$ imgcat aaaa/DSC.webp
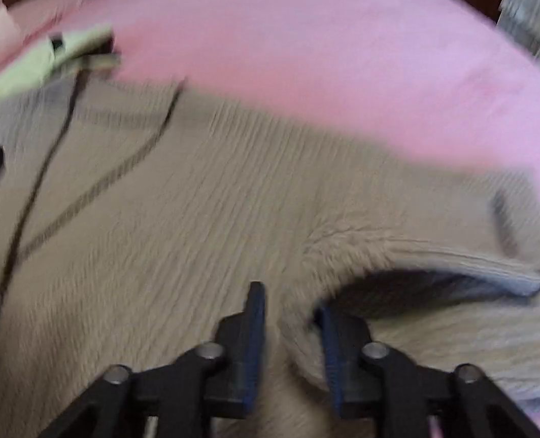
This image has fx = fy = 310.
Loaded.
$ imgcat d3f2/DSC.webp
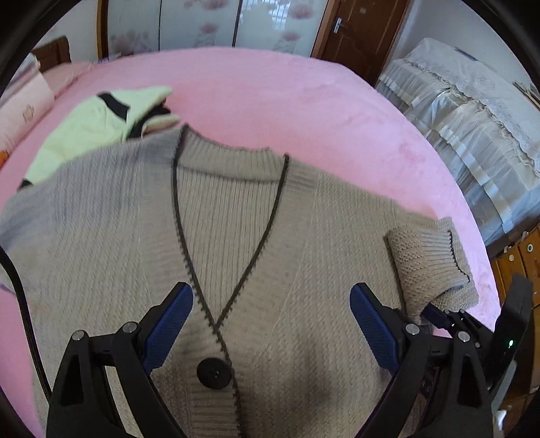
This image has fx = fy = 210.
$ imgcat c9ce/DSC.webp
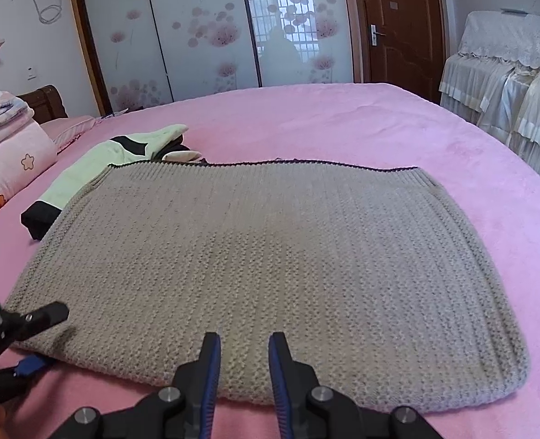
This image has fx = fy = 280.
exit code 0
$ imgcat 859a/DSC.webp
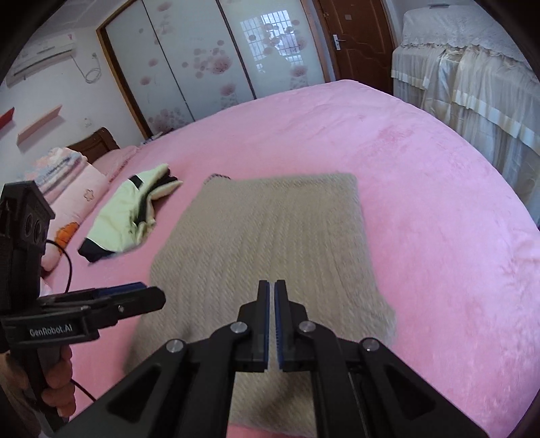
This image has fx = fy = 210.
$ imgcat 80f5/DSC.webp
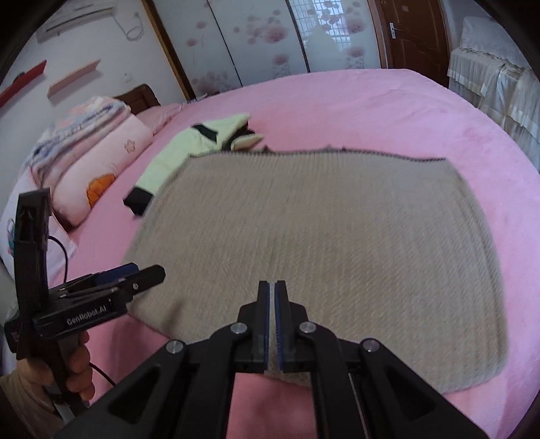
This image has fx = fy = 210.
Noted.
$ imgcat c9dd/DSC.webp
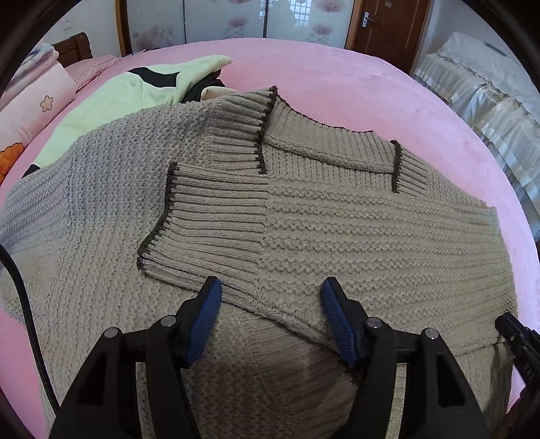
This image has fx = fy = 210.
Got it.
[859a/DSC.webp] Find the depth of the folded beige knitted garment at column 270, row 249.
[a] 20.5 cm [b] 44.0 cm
a
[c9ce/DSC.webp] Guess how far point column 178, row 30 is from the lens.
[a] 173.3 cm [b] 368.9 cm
a
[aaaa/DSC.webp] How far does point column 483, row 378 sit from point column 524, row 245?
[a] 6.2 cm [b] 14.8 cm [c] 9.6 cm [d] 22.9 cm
b
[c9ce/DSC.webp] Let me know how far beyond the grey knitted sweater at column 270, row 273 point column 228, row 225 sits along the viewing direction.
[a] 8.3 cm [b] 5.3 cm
b
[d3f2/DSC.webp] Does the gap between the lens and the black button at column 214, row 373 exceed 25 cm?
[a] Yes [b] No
b
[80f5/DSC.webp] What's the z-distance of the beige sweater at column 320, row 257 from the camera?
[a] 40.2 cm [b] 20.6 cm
b
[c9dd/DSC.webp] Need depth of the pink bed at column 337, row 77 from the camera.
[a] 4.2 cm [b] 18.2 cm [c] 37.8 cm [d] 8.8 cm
c
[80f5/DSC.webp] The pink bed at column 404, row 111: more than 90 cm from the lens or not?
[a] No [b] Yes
a
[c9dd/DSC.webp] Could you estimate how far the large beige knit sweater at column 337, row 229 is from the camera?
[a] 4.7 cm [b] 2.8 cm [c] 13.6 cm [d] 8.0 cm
c
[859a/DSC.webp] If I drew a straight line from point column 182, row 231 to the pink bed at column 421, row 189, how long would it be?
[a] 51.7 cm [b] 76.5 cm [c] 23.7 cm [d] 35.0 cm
d
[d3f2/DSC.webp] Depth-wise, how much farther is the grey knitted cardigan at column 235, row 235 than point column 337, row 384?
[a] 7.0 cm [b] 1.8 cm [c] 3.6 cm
a
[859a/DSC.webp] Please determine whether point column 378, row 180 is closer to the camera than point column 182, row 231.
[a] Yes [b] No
b
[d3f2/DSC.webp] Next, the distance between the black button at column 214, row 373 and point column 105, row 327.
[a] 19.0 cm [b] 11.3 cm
b
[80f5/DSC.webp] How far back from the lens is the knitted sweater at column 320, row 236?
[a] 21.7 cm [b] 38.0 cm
a
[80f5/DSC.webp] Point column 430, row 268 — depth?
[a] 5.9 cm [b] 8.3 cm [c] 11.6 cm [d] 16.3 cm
d
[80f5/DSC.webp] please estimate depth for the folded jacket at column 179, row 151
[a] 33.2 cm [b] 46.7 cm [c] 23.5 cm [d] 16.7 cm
b
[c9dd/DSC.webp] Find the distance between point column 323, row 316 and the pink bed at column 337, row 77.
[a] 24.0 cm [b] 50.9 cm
b
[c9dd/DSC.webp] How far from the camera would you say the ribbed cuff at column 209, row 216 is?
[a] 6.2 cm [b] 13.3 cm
b
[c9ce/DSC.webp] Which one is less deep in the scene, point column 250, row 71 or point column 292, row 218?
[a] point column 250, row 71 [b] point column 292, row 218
b
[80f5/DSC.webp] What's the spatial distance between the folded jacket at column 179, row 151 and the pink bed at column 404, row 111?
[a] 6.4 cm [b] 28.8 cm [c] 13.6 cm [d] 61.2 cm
d
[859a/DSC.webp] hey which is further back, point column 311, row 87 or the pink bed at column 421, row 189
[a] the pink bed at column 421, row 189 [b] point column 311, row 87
b
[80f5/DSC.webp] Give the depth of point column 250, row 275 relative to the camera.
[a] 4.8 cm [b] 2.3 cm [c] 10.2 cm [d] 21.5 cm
d
